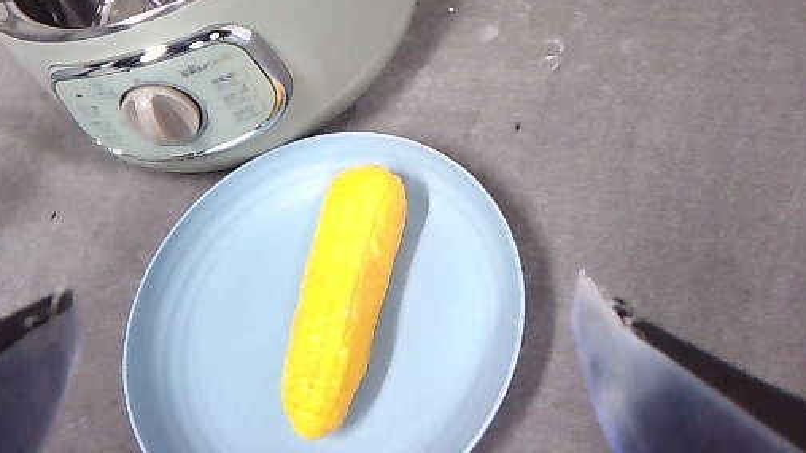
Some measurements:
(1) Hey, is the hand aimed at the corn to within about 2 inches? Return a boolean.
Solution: false
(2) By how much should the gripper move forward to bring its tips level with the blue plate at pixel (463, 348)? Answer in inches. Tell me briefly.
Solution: Still 6.1 inches.
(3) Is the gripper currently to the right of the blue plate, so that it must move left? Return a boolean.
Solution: false
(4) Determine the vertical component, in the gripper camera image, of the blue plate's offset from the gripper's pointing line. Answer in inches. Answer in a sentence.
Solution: Offset is 4.7 inches down.
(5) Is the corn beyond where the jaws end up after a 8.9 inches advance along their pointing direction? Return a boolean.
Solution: false
